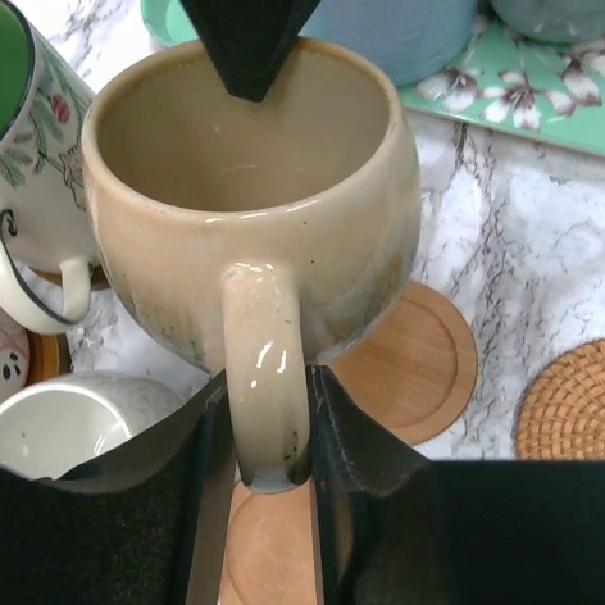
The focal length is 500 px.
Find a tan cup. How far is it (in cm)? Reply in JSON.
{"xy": [254, 194], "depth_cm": 19.2}
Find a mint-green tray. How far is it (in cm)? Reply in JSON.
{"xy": [600, 101], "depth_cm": 27.9}
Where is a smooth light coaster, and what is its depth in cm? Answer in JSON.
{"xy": [414, 365], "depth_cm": 26.4}
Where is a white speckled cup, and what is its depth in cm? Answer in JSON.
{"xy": [62, 418], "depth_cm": 23.3}
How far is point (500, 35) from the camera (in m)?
0.30
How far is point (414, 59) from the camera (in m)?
0.28
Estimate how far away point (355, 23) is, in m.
0.26
